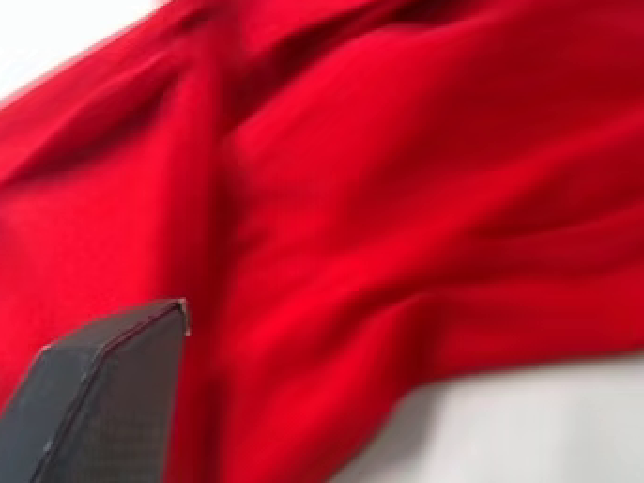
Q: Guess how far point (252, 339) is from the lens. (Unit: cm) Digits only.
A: 18.5
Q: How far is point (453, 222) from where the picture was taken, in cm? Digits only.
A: 17.6
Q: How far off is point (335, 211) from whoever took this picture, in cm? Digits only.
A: 19.5
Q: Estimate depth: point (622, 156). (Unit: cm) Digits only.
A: 16.6
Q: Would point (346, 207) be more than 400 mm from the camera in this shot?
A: nope
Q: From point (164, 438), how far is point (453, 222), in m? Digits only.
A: 0.102
